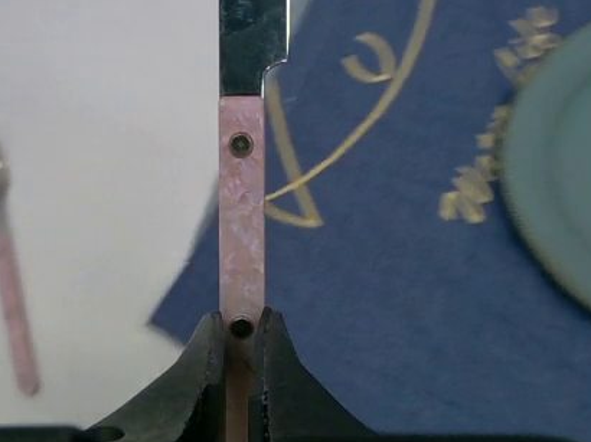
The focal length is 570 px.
What's the distance to the point at (42, 386) from the camera position? Roughly is fine.

Approximately 36 cm.

What's the distance to the point at (561, 176) from the camera position? Roughly is fine.

Approximately 35 cm.

What's the distance to the point at (261, 43) from the camera position? Roughly is fine.

Approximately 13 cm.

What's the distance to the point at (526, 33) from the camera position? Roughly is fine.

Approximately 39 cm.

What's the distance to the point at (64, 0) from the camera position? Roughly is fine.

Approximately 47 cm.

What's the distance to the point at (147, 377) from the camera position? Roughly is fine.

Approximately 35 cm.

Camera distance of the point at (498, 206)? Roughly is fine.

I'd estimate 35 cm.

